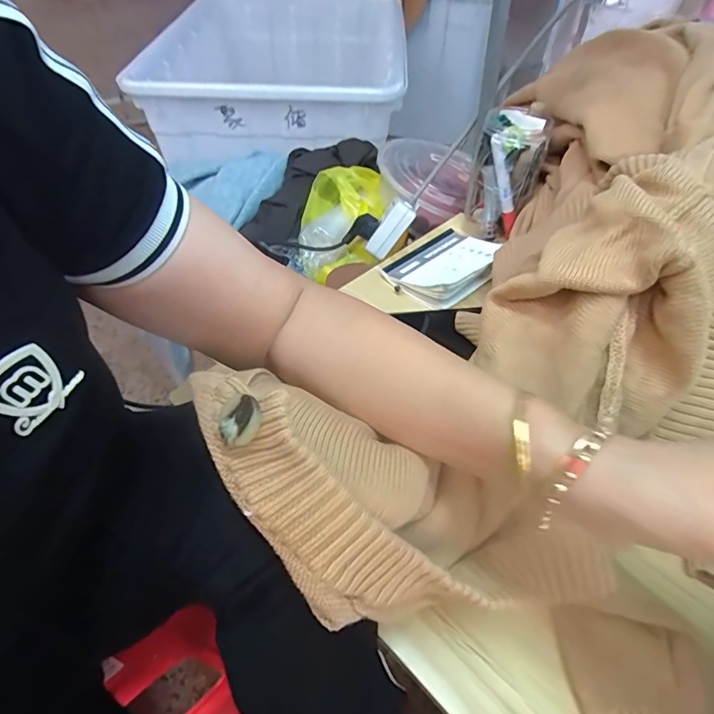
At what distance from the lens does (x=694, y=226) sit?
0.30 m

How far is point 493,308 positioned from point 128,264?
0.894ft

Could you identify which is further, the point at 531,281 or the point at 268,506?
the point at 531,281

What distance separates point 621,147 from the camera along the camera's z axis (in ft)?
1.40

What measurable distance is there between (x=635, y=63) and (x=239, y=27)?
65.35 inches

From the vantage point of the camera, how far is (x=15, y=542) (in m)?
0.27

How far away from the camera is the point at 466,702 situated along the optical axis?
1.030ft

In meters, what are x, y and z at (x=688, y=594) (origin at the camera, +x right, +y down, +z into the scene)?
(0.254, 0.182, 0.358)

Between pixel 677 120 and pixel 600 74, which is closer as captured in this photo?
pixel 677 120

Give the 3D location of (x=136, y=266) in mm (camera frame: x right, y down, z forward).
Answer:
(-122, -50, 258)

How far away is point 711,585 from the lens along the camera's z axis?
0.36 m

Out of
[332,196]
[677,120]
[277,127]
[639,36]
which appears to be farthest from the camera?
[277,127]

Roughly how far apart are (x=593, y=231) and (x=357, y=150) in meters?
0.70

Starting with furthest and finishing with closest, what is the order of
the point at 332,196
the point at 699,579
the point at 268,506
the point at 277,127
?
the point at 277,127, the point at 332,196, the point at 699,579, the point at 268,506

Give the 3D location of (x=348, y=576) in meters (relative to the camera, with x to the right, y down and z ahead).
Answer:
(-0.004, 0.115, 0.245)

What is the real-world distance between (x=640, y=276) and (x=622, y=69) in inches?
13.67

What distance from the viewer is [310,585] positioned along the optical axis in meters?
0.24

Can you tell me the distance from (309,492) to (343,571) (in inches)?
1.87

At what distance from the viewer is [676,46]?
484mm

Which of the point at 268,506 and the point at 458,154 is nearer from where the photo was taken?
the point at 268,506

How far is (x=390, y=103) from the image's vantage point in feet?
3.78

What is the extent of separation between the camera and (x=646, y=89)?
0.47 m

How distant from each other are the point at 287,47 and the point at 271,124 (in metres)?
0.73
